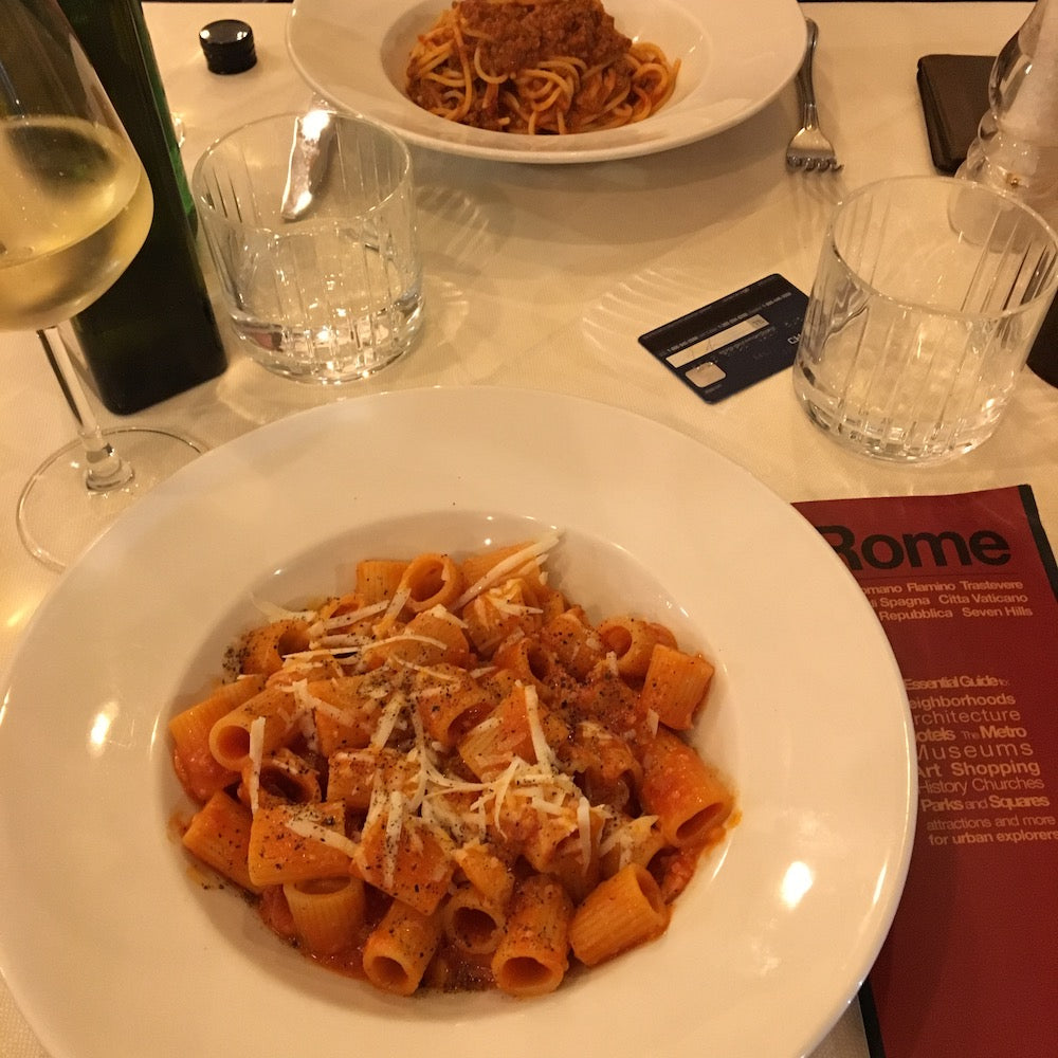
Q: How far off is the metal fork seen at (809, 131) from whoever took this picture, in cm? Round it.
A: 91
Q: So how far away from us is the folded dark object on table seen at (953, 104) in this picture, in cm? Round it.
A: 92
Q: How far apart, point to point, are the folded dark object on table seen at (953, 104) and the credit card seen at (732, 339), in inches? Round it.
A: 10
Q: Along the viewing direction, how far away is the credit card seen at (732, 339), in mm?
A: 799
